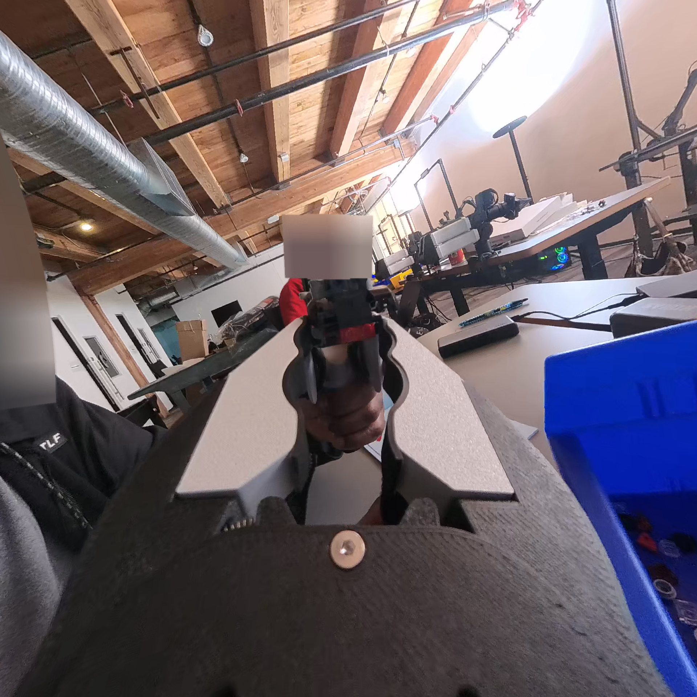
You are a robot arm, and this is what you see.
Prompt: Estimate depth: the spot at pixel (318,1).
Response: Maybe 273.7 centimeters.

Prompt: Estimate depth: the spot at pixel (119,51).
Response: Maybe 210.6 centimeters.

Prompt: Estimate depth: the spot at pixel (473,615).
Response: Maybe 4.4 centimeters.

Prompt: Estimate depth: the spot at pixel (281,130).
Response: Maybe 390.5 centimeters.

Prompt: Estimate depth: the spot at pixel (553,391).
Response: Maybe 19.1 centimeters.

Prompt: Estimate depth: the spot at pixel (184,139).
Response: Maybe 331.7 centimeters.

